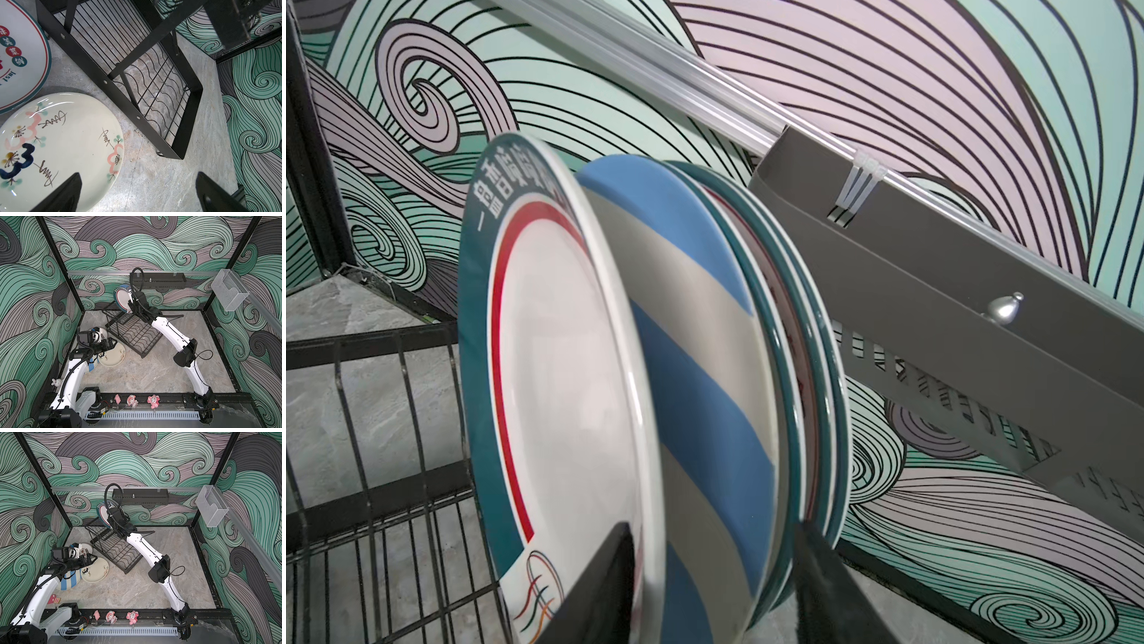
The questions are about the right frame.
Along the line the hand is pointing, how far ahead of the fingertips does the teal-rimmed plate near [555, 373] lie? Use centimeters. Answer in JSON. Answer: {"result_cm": 8}
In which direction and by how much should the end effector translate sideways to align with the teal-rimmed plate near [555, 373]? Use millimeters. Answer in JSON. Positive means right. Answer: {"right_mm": -68}
